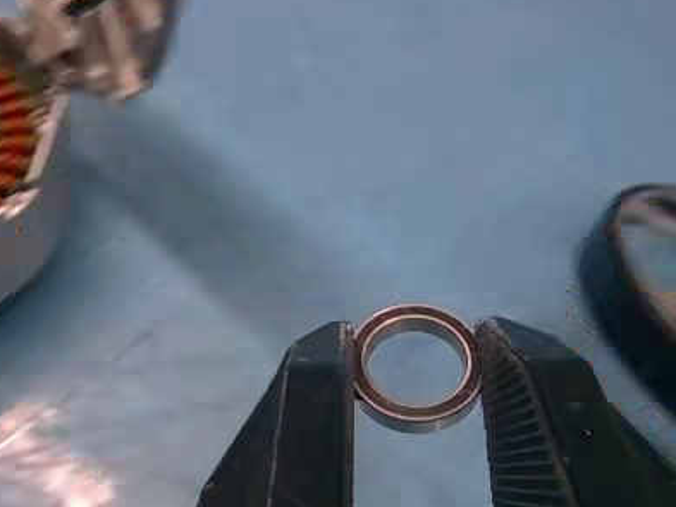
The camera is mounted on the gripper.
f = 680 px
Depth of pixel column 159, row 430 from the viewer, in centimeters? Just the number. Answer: 14.5
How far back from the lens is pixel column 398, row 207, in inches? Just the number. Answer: 7.6
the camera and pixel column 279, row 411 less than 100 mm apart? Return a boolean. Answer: True
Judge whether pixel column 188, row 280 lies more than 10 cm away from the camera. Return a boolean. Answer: True
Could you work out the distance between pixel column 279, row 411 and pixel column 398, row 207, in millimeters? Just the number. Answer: 124
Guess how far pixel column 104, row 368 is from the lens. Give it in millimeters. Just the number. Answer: 151
